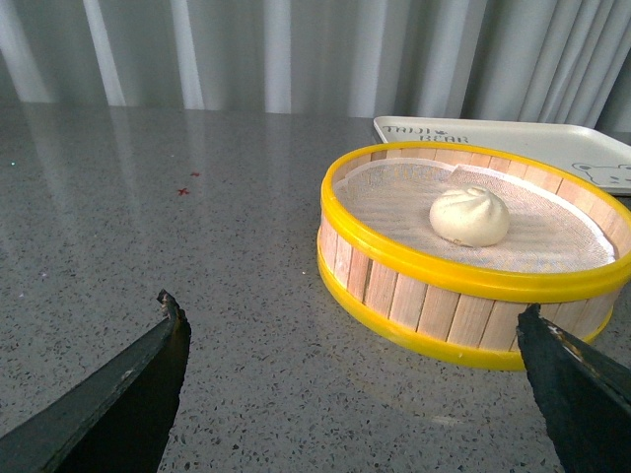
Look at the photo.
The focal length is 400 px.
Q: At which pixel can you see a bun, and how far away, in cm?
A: x=470, y=215, 28.5 centimetres
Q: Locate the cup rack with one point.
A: I can't find the cup rack in this picture.
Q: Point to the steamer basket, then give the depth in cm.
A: x=425, y=295, 22.1 centimetres
